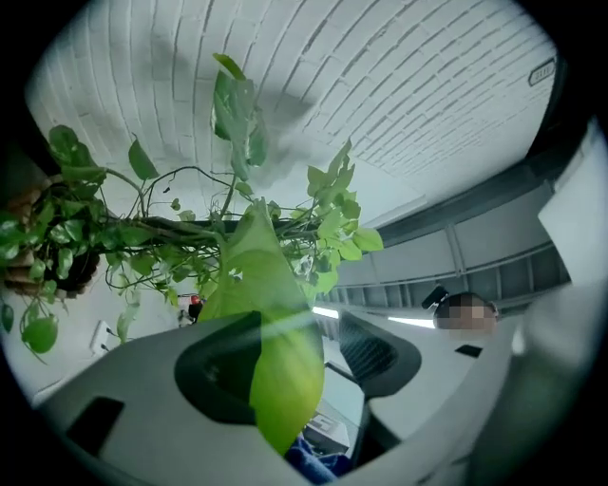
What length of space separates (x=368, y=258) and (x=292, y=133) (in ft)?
7.986

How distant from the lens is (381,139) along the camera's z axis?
53.9cm

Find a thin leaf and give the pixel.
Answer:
(275,332)

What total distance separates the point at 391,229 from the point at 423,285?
1.080 meters

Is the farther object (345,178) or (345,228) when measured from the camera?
(345,228)

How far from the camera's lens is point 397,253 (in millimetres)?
1933

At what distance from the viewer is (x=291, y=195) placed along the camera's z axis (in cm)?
91.9

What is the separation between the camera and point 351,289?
3.303 metres

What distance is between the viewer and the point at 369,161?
69.4cm

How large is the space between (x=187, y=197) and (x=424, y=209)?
2.675 m

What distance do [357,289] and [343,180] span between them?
10.717 ft

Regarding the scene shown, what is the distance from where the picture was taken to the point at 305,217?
564 mm

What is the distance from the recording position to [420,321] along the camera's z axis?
1579 mm

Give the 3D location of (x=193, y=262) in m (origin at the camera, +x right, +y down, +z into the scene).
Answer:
(-0.348, 0.071, 0.393)

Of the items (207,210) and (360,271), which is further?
(360,271)

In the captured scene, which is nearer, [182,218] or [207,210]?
[182,218]

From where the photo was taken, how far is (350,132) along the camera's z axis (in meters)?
0.502

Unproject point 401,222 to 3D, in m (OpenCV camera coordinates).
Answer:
(1.658, -0.296, 2.093)
